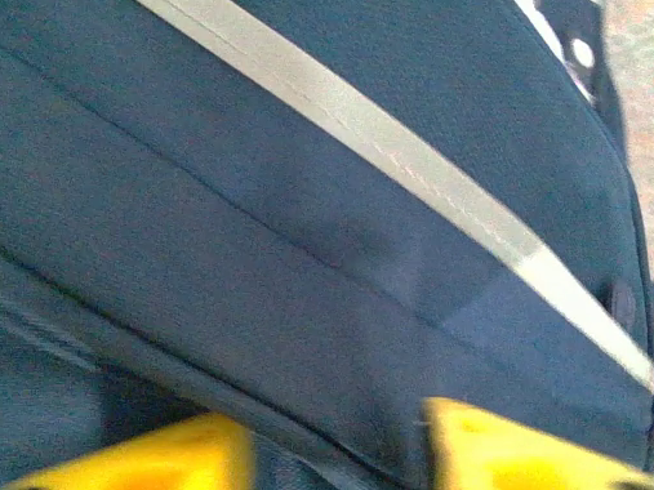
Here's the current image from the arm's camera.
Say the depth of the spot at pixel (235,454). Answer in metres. 0.081 m
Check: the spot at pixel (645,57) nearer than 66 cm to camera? Yes
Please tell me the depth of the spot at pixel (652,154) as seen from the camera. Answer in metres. 0.482 m
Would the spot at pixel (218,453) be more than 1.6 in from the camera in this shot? Yes
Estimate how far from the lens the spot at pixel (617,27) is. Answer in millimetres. 493 mm
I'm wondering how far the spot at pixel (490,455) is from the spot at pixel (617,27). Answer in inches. 21.9 in
